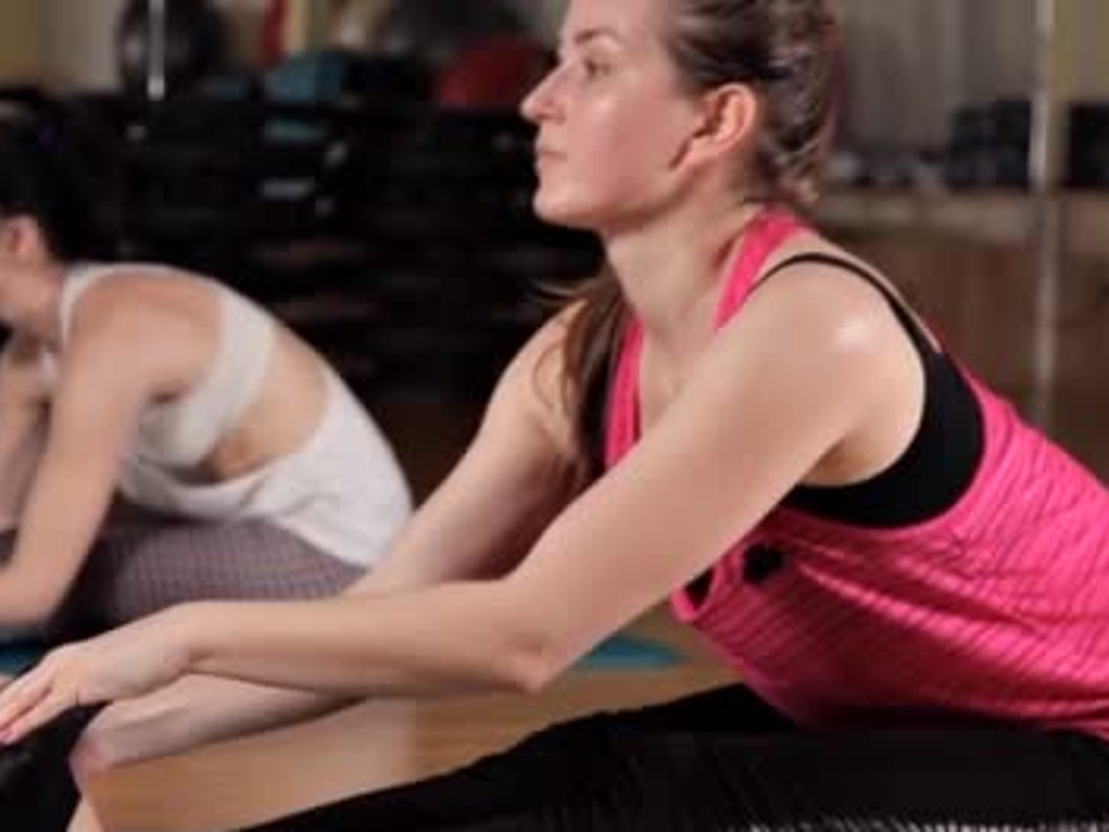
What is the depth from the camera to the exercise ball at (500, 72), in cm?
874.2
